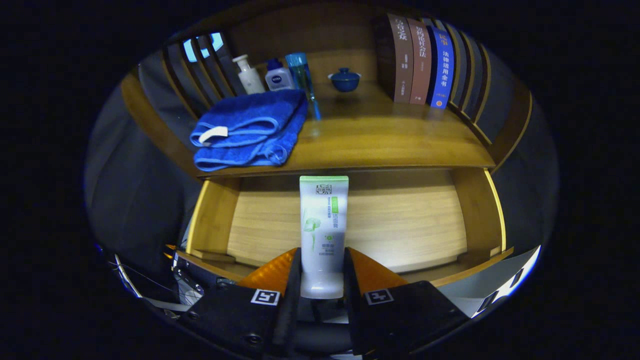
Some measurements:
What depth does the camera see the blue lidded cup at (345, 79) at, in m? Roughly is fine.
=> 0.27 m.
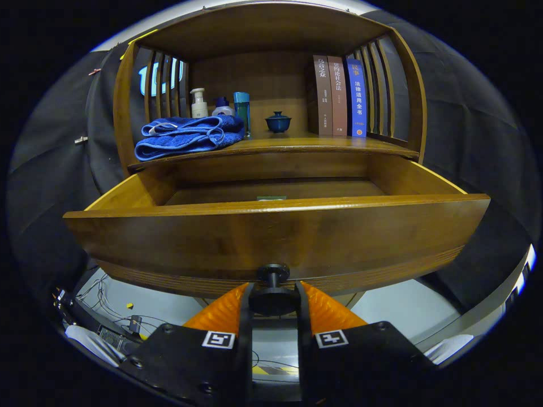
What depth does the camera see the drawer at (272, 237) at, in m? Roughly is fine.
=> 0.12 m.
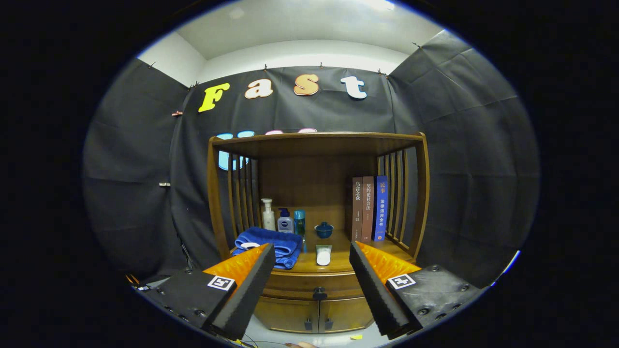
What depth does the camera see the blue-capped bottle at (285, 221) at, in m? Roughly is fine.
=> 0.57 m.
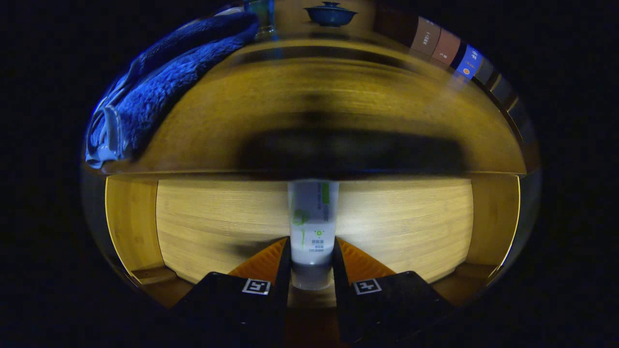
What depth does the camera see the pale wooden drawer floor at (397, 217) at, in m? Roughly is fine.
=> 0.14 m.
